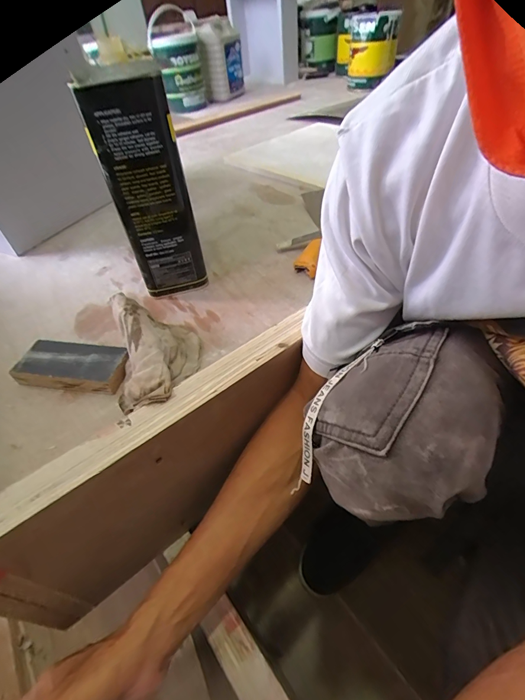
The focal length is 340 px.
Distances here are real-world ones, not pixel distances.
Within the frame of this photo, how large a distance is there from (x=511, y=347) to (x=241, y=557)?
0.952 feet

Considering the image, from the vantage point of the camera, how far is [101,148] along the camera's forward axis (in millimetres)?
357

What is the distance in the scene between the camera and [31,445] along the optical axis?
1.120 feet

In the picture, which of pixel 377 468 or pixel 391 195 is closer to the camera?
pixel 377 468

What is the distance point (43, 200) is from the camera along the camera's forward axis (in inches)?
21.31

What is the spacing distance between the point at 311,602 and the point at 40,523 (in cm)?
44.3

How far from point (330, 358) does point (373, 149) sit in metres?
0.164

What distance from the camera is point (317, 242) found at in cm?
52.0

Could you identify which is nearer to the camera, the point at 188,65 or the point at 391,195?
the point at 391,195

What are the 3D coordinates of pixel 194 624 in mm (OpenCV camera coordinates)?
(-57, 231, 289)

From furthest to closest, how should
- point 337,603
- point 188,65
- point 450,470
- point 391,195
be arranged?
point 188,65
point 337,603
point 391,195
point 450,470

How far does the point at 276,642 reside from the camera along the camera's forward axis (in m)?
0.495

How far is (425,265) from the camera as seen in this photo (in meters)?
0.242

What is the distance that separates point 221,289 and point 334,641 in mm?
530

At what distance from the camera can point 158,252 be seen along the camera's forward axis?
1.435ft

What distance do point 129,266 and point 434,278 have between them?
0.468 meters

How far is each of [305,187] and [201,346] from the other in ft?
1.551

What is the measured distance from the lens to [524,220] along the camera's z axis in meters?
0.182

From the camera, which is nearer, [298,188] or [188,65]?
[298,188]

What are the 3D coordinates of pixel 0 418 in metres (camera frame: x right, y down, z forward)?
(-0.281, 0.074, 0.370)

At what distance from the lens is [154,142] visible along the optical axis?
0.361 meters

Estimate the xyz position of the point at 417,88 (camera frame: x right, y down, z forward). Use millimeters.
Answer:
(92, -155, 204)

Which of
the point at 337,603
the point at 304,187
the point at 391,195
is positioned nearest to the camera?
the point at 391,195
